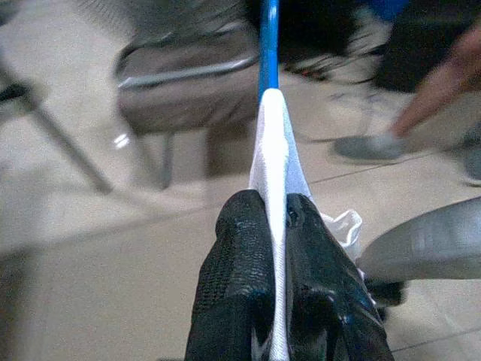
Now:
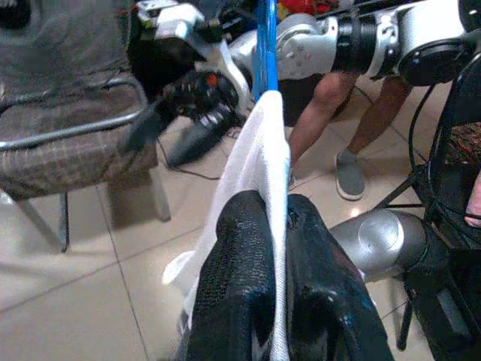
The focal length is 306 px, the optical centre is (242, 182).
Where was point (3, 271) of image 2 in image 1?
[117, 196]
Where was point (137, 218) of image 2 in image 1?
[231, 169]
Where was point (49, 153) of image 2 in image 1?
[165, 93]
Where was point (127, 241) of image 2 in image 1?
[220, 188]
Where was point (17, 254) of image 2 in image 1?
[128, 184]
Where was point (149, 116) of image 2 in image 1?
moved
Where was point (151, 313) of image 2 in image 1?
hidden
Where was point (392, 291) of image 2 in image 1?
out of view
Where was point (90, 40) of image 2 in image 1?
out of view
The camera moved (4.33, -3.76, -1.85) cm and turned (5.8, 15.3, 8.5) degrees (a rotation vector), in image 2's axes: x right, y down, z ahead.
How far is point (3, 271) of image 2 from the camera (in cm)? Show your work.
Match in image 1: (117, 196)
Lens distortion: small
Corrected for the turn = (117, 196) rotated by (-5.8, -15.3, -8.5) degrees = (11, 261)
Shift in y = 261 − 271 = -10 px
Pixels from centre = 261 − 182 = 79 px
Depth = (focal length × move down − pixels from centre × move ahead) / shift = (306 × (-3.76) − 79 × (-1.85)) / (-10) = (-1150.56 − (-146.15)) / (-10) = -1004.41 / (-10) = 100.4 cm
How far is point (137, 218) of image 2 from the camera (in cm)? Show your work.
Match in image 1: (231, 169)
Lens distortion: small
Corrected for the turn = (231, 169) rotated by (-5.8, -15.3, -8.5) degrees = (147, 208)
Shift in x = 147 − 137 = 10 px
Pixels from centre = 147 − 242 = -95 px
Depth = (focal length × move right − pixels from centre × move ahead) / shift = (306 × 4.33 − (-95) × (-1.85)) / 10 = (1324.98 − 175.75) / 10 = 1149.23 / 10 = 114.9 cm
